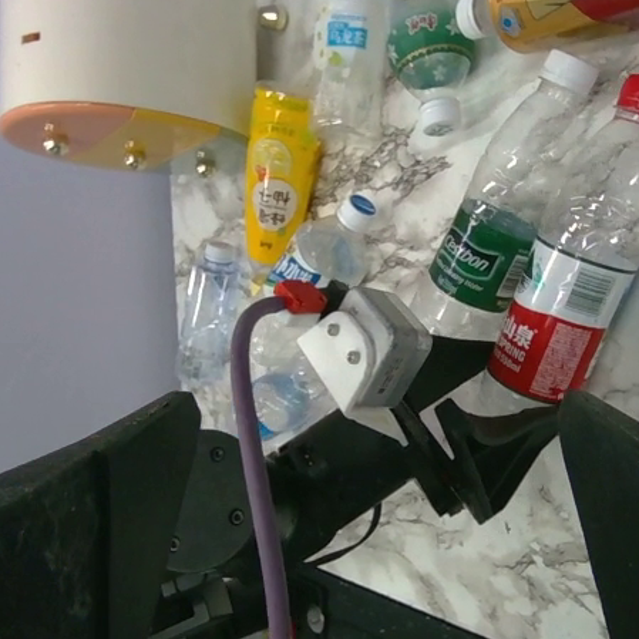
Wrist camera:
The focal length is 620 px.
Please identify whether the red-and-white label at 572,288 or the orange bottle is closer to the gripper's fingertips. red-and-white label
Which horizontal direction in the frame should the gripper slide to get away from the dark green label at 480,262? left
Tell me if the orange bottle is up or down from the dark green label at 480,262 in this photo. up
